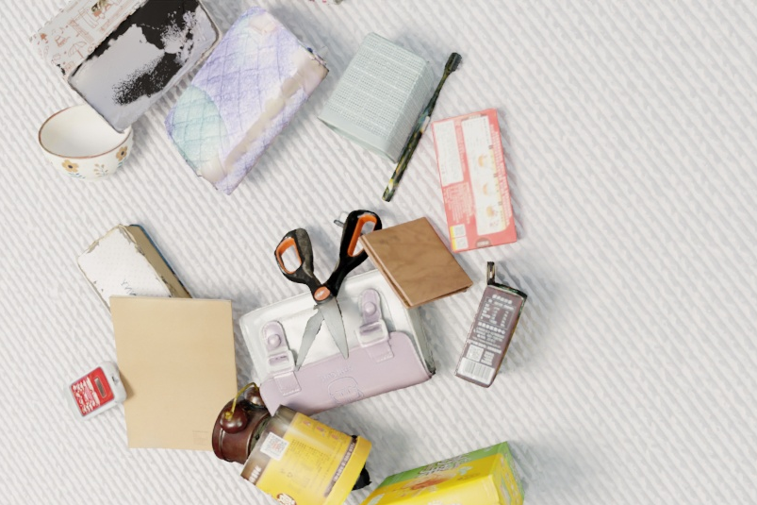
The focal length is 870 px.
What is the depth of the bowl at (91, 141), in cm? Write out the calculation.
Opposite edges: (38, 141), (133, 141)
Physical span parallel to the image plane ≈ 11.9 cm
Span in the image = 133 - 38 = 95 px
Distance from the camera = focal length * physical span / span in the image = 870 * 11.9 / 95 = 109.0 cm
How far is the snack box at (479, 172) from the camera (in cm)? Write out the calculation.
Opposite edges: (463, 114), (484, 247)
Physical span parallel to the image plane ≈ 15.3 cm
Span in the image = sqrt((484 - 463)^2 + (247 - 114)^2) = 135 px
Distance from the camera = focal length * physical span / span in the image = 870 * 15.3 / 135 = 98.6 cm
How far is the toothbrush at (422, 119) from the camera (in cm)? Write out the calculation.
Opposite edges: (458, 52), (383, 200)
Physical span parallel to the image plane ≈ 19.2 cm
Span in the image = sqrt((458 - 383)^2 + (200 - 52)^2) = 166 px
Distance from the camera = focal length * physical span / span in the image = 870 * 19.2 / 166 = 100.6 cm
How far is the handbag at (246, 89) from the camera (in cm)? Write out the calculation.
Opposite edges: (292, 33), (187, 164)
Physical span parallel to the image plane ≈ 19.7 cm
Span in the image = sqrt((292 - 187)^2 + (164 - 33)^2) = 168 px
Distance from the camera = focal length * physical span / span in the image = 870 * 19.7 / 168 = 102.0 cm
